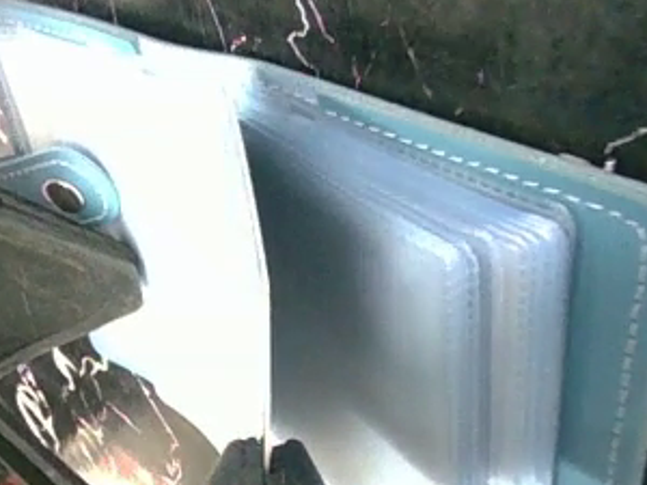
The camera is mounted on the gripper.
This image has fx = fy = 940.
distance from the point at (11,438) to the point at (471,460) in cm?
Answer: Approximately 34.2 cm.
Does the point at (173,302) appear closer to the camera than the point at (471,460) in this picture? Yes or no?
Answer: No.
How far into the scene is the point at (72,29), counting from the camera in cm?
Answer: Approximately 18.5 cm.
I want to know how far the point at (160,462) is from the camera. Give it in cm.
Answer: Approximately 28.6 cm.
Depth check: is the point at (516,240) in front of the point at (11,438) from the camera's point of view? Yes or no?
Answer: Yes.
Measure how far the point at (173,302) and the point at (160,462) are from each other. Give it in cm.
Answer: Approximately 9.6 cm.
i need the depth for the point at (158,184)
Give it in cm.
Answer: Approximately 18.7 cm.
